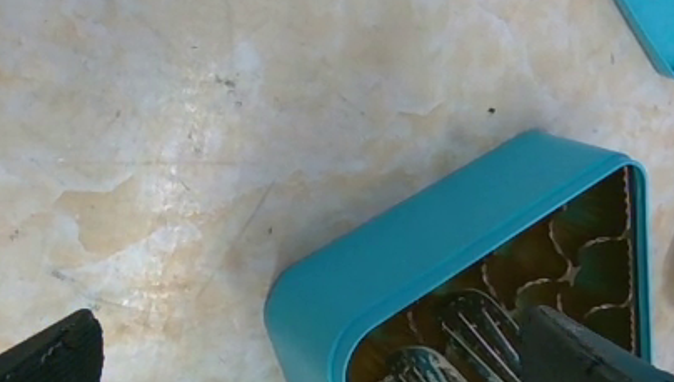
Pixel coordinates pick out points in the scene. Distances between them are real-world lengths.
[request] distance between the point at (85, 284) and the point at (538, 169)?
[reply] roughly 0.203 m
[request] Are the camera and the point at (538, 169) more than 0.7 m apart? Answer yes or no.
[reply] No.
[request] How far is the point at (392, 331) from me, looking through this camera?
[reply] 0.302 m, roughly.
